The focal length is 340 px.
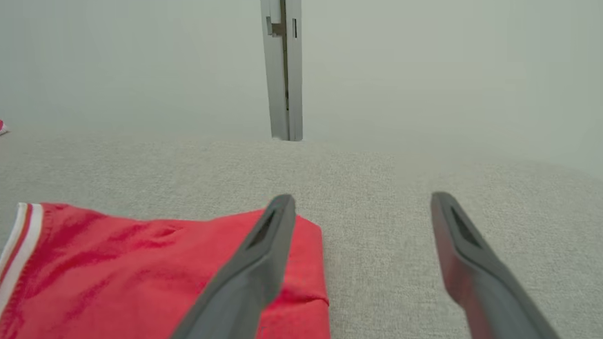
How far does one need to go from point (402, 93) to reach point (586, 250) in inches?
20.00

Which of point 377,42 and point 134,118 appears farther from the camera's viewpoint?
point 134,118

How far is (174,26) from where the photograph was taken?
76.5 centimetres

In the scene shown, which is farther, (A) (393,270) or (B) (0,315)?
(A) (393,270)

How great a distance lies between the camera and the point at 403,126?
757 mm

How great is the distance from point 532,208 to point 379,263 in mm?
204

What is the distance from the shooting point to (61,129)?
55.5 centimetres

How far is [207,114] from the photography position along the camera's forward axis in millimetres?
845

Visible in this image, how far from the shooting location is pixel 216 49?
0.767m

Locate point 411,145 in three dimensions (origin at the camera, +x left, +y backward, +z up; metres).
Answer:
(-0.255, -0.765, 0.057)

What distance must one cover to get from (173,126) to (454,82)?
2.176 feet

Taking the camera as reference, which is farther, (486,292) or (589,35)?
(589,35)

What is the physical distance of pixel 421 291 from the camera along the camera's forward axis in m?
0.247

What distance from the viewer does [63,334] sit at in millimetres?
197

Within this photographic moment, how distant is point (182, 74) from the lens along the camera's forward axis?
2.656 ft

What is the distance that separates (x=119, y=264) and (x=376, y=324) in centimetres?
16.9

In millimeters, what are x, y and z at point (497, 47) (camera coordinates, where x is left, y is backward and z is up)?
(-396, -642, 249)
